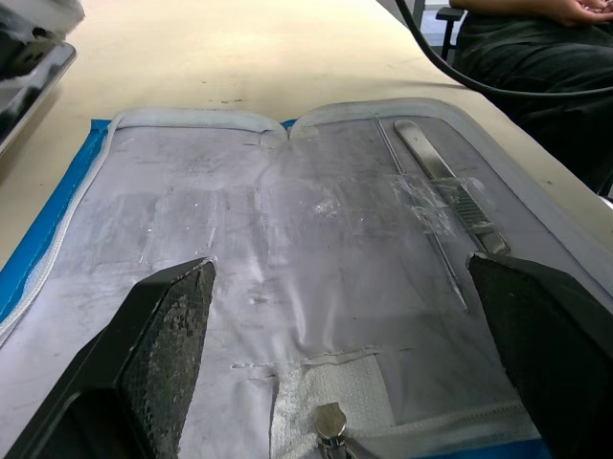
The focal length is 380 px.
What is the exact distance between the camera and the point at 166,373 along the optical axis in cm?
6.7

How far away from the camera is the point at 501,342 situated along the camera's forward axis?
84mm

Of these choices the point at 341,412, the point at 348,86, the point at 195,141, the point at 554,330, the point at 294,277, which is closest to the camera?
the point at 554,330

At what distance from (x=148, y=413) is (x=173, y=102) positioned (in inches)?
8.77

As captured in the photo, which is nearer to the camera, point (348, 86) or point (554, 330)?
point (554, 330)

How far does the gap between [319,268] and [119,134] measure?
0.143m

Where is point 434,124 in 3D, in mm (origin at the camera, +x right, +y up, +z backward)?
(70, 56, -205)

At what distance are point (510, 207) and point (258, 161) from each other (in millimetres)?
110

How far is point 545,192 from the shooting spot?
0.151 meters

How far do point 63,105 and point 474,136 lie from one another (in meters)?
0.254

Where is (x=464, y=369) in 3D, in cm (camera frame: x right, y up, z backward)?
(4.1, -3.7, -9.6)

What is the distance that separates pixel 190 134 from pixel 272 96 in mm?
76

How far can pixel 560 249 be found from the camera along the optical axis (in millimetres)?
129

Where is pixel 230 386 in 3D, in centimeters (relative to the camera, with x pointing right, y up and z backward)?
(-1.9, -4.1, -9.5)

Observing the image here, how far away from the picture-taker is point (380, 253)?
0.128m

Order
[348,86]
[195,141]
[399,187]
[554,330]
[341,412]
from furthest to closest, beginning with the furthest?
[348,86] > [195,141] > [399,187] > [341,412] > [554,330]

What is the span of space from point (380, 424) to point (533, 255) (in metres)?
0.082

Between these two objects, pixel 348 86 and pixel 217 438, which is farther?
pixel 348 86

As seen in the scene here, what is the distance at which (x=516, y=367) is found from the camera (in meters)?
0.079

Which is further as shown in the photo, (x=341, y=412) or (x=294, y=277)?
(x=294, y=277)

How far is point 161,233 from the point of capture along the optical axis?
0.139 m

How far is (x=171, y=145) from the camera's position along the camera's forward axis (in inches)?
7.40

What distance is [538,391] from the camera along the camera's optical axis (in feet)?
0.233
